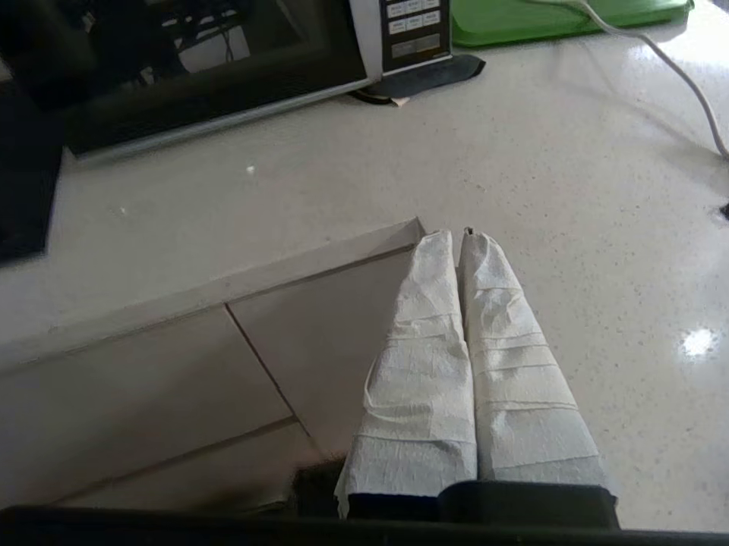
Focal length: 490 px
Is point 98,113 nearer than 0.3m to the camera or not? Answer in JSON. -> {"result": false}
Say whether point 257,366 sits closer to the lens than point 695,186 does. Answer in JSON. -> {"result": false}
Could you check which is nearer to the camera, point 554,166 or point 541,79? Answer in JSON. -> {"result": "point 554,166"}
